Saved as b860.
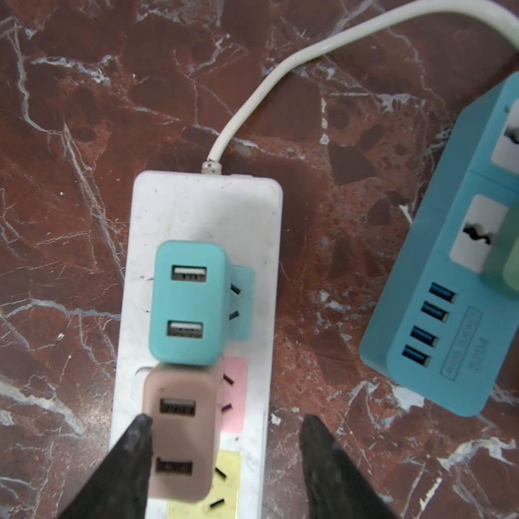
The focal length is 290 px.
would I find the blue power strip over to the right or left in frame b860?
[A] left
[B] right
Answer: B
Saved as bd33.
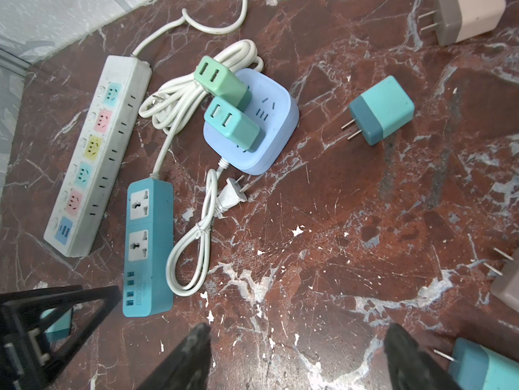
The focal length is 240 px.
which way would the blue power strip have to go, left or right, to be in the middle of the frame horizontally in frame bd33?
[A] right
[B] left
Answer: A
